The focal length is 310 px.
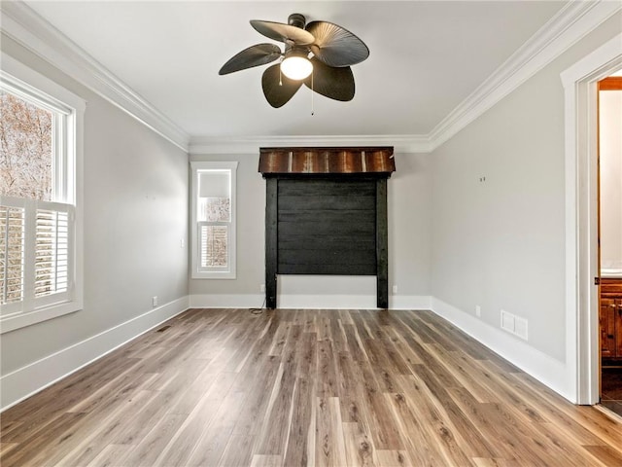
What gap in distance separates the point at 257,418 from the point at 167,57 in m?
3.01

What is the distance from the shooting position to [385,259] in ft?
16.0

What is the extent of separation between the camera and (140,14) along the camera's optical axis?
7.22 feet

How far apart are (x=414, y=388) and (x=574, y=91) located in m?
2.45

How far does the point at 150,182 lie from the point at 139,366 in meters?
2.21

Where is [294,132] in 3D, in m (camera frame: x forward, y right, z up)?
(4.65, -0.24, 1.53)

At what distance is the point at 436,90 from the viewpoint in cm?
335

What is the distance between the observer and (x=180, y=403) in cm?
213

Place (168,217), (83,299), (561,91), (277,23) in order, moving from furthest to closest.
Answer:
1. (168,217)
2. (83,299)
3. (561,91)
4. (277,23)

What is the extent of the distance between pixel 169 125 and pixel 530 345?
4870mm

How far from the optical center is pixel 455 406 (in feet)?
6.90

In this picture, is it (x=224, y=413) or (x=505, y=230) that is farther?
(x=505, y=230)

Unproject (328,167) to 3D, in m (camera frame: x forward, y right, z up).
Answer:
(4.75, 0.28, 1.02)

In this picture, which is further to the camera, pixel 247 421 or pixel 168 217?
pixel 168 217

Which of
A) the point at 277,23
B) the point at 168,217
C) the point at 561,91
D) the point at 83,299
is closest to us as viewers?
the point at 277,23

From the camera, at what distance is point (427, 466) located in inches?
60.9

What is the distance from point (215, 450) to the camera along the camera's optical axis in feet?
5.43

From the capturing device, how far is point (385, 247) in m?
4.89

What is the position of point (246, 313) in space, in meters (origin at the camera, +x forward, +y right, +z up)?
(4.66, -0.98, -1.22)

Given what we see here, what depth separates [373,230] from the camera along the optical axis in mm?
4961

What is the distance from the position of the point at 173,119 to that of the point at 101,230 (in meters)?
1.93

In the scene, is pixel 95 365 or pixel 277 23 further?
pixel 95 365

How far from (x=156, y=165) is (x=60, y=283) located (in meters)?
1.99
